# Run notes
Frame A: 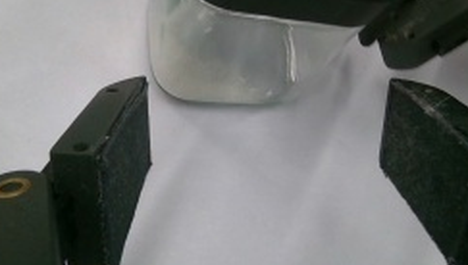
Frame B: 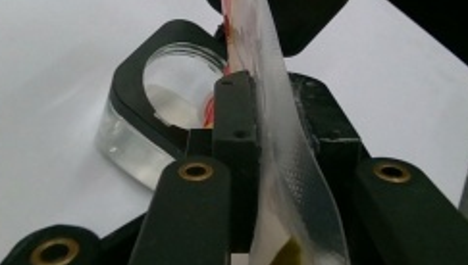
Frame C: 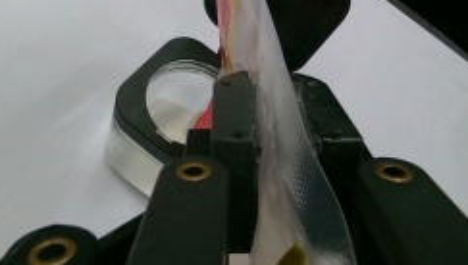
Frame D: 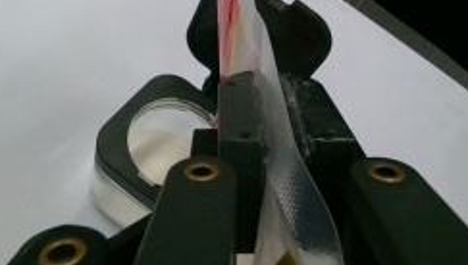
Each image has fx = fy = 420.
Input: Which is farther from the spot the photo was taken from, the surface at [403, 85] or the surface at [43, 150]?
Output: surface at [403, 85]
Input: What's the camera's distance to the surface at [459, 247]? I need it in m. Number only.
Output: 0.061
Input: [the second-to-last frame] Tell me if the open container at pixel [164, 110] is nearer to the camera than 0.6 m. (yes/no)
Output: Yes.
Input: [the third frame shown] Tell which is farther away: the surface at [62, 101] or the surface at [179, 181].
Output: surface at [62, 101]
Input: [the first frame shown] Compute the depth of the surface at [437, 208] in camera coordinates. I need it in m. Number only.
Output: 0.085
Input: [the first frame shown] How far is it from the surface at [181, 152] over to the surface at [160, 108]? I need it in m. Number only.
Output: 0.022
